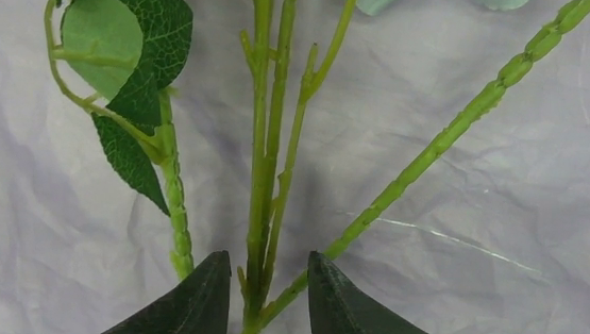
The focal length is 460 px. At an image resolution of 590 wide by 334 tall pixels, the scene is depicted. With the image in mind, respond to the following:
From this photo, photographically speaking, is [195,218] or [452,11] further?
[195,218]

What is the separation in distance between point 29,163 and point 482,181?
16.7 centimetres

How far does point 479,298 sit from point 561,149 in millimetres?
58

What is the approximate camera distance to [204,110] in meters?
0.16

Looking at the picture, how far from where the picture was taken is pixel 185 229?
0.16 m

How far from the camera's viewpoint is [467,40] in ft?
0.49

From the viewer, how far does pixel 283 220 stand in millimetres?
169

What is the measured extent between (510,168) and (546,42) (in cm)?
4.5

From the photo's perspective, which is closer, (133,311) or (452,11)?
(452,11)

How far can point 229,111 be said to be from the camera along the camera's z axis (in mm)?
162

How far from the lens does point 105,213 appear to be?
176mm

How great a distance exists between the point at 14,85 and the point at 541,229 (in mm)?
195

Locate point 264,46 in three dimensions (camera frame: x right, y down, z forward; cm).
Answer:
(-1.0, -3.8, 15.0)

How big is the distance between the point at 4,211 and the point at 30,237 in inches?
0.57

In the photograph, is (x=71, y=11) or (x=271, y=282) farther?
(x=271, y=282)

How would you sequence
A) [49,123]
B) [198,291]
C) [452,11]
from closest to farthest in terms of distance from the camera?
[198,291] < [452,11] < [49,123]

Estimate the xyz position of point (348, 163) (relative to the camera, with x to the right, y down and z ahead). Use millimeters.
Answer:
(18, -1, 163)

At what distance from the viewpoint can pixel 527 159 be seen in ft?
0.52

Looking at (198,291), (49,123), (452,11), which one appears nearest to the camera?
(198,291)

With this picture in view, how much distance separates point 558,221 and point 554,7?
0.226 ft

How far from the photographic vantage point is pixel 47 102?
168 millimetres

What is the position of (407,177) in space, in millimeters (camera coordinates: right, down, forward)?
(36, 4, 152)

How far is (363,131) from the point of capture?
0.16m
